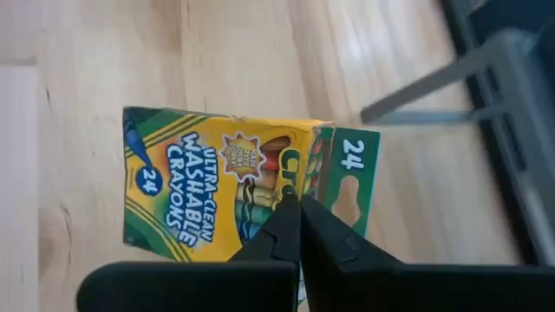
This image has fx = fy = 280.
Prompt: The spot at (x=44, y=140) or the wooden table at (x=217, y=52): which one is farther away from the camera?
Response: The wooden table at (x=217, y=52)

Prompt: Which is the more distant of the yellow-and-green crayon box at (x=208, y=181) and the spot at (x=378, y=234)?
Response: The spot at (x=378, y=234)

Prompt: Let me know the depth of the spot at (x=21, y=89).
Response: 17.4 cm

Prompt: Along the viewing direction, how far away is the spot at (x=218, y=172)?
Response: 12.0 cm

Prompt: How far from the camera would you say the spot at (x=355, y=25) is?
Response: 32.4 cm

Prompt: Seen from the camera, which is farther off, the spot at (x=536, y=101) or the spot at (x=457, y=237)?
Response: The spot at (x=457, y=237)

